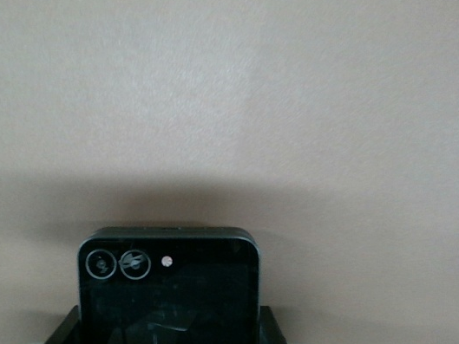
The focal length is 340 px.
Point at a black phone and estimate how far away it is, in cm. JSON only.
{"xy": [169, 295], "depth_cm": 13.0}
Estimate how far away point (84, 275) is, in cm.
12.9
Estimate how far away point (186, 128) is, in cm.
14.6
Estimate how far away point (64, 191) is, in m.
0.148
